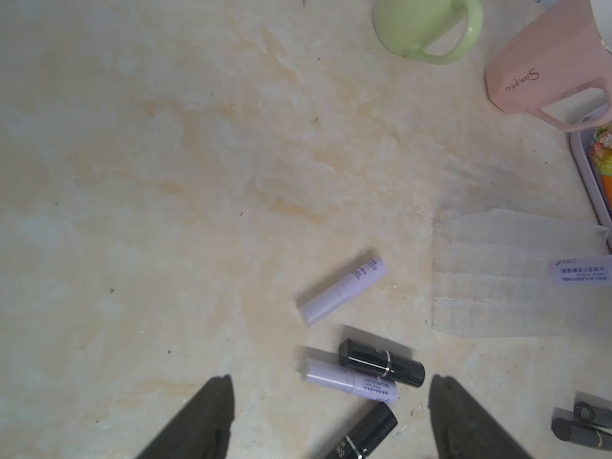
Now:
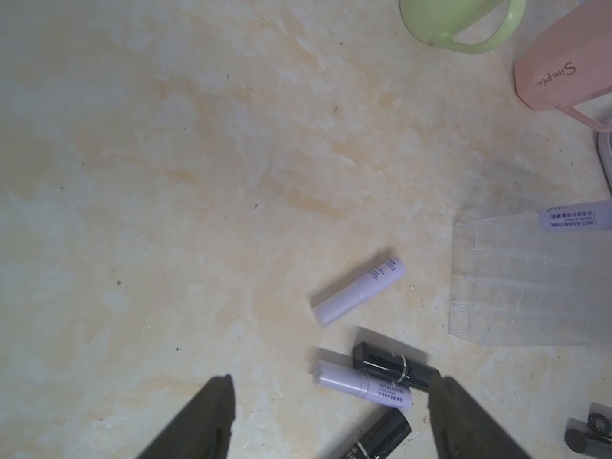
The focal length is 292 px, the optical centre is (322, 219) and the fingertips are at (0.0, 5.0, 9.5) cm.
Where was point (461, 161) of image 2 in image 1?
[438, 164]
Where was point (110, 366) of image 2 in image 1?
[105, 370]
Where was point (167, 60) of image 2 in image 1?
[154, 82]
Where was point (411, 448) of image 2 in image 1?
[400, 441]
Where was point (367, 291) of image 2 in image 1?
[350, 290]
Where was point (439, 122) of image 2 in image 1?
[415, 129]
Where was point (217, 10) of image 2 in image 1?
[200, 33]
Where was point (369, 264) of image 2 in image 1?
[352, 264]
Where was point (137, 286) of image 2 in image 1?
[130, 294]
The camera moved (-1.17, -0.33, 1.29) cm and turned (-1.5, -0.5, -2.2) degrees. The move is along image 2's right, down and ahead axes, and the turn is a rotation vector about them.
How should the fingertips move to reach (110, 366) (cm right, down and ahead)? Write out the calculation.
In image 1: (105, 370)
Lens distortion: small
Corrected for the turn = (105, 370) rotated by (1.5, 0.5, 2.2) degrees = (106, 351)
Disparity in y = 351 - 366 = -15 px
Pixels from centre = 351 - 219 = 132 px
Depth = (focal length * move down - pixels from centre * move ahead) / disparity = (292 * (-0.33) - 132 * 1.29) / (-15) = (-96.36 - 170.28) / (-15) = -266.64 / (-15) = 17.8 cm
Right of the camera ~ -13.0 cm
Down from the camera ~ 8.3 cm
From the fingertips = (right, down, depth) - fingertips = (-13.0, 8.3, 17.8) - (0.0, 5.0, 9.5) = (-13.0, 3.3, 8.3) cm
If I closed now, would that point be between the fingertips? no
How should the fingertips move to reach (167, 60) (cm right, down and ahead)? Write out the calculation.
In image 1: (154, 82)
Lens distortion: small
Corrected for the turn = (154, 82) rotated by (1.5, 0.5, 2.2) degrees = (161, 67)
Disparity in y = 67 - 60 = 7 px, too small to triangulate
Depth by eye ~ 20.0 cm
Right of the camera ~ -10.7 cm
Down from the camera ~ -10.2 cm
From the fingertips = (right, down, depth) - fingertips = (-10.7, -10.2, 20.0) - (0.0, 5.0, 9.5) = (-10.7, -15.2, 10.5) cm
If I closed now, would that point be between the fingertips? no
